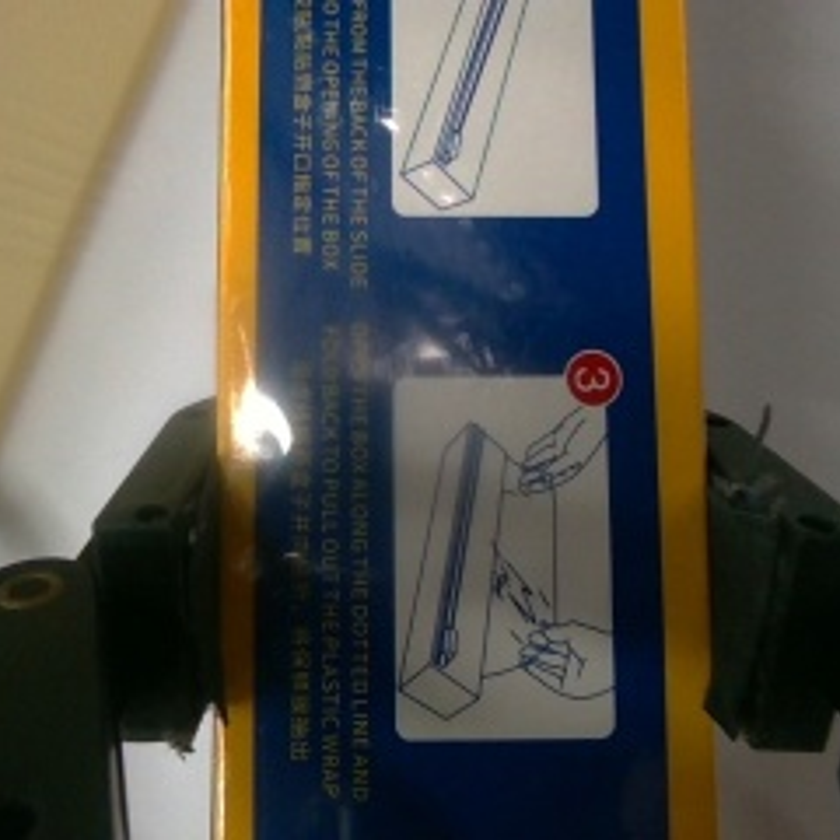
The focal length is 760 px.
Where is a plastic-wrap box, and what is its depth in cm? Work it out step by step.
Position in the image: (460, 355)
Opposite edges: (222, 420), (701, 420)
Span in pixels = 701 - 222 = 479 px
Actual span ~ 5.3 cm
Depth = focal length * actual span / span in pixels = 760 * 5.3 / 479 = 8.4 cm
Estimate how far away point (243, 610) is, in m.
0.081
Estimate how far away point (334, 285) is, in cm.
8.4
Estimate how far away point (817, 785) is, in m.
0.134
